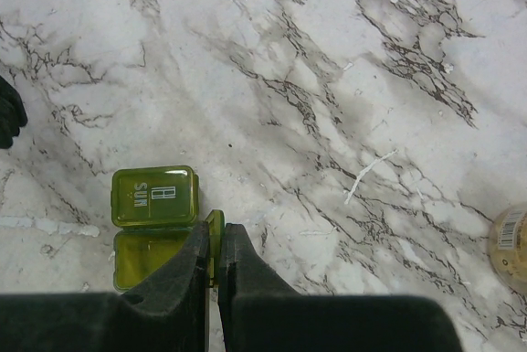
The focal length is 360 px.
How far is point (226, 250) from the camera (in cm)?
10.9
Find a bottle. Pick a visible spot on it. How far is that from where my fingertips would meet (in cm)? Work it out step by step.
Where the fingertips would meet: pixel (219, 229), depth ≈ 14.9 cm
Bottle: pixel (507, 238), depth ≈ 17.4 cm
Ahead = object depth - fingertip depth = 17.4 - 14.9 = 2.5 cm
Right of the fingertips ≈ 13.9 cm
Down from the fingertips ≈ 0.7 cm
Straight-line distance = √(ahead² + right² + down²) = √(2.5² + 13.9² + 0.7²) = 14.1 cm
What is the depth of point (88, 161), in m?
0.20
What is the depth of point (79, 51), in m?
0.21
